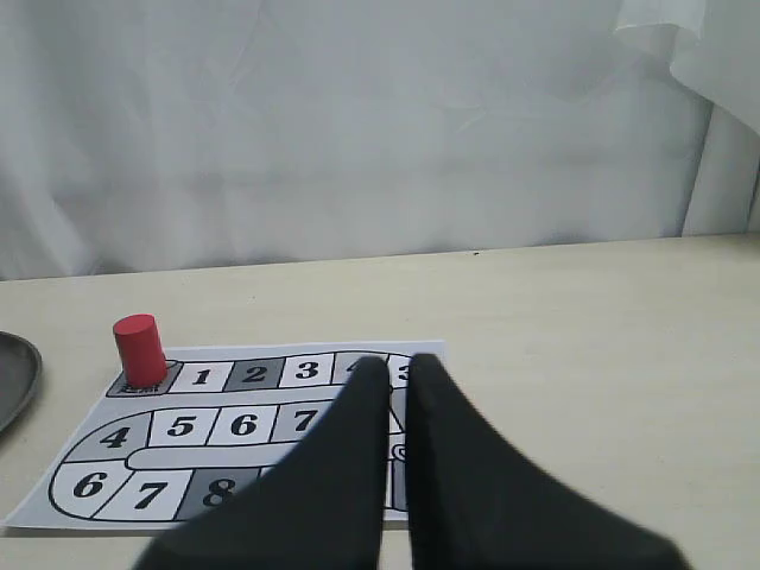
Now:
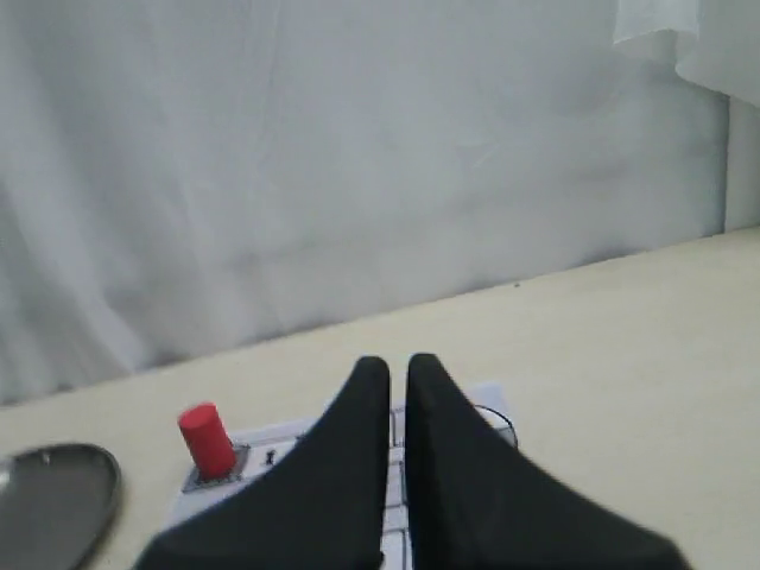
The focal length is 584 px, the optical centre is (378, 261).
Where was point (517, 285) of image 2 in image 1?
[476, 253]
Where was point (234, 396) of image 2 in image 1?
[174, 313]
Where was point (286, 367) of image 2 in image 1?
[233, 294]
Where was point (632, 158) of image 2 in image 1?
[611, 148]
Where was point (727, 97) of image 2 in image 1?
[712, 105]
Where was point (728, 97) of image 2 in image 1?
[713, 105]
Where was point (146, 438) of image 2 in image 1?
[75, 340]
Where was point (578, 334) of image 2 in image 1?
[528, 307]
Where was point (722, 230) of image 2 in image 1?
[680, 234]
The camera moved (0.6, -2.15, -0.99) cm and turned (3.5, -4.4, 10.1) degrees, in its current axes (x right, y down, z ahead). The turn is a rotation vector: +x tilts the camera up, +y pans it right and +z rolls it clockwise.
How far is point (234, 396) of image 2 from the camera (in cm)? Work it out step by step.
Same point in image 1: (174, 313)
Lens distortion: small
Corrected for the turn = (174, 313) rotated by (-3.5, 4.4, -10.1) degrees = (236, 378)
Parallax in y = 378 - 396 = -18 px
Pixels from centre = 378 - 261 = 117 px
Depth = (focal length * move down - pixels from centre * move ahead) / parallax = (584 * (-2.15) - 117 * (-0.99)) / (-18) = (-1255.6 - (-115.83)) / (-18) = -1139.77 / (-18) = 63.3 cm
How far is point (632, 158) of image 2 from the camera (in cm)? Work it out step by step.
Same point in image 1: (611, 148)
Lens distortion: small
Corrected for the turn = (611, 148) rotated by (-3.5, 4.4, -10.1) degrees = (640, 138)
Parallax in y = 138 - 158 = -20 px
Pixels from centre = 138 - 261 = -123 px
Depth = (focal length * move down - pixels from centre * move ahead) / parallax = (584 * (-2.15) - (-123) * (-0.99)) / (-20) = (-1255.6 - 121.77) / (-20) = -1377.37 / (-20) = 68.9 cm
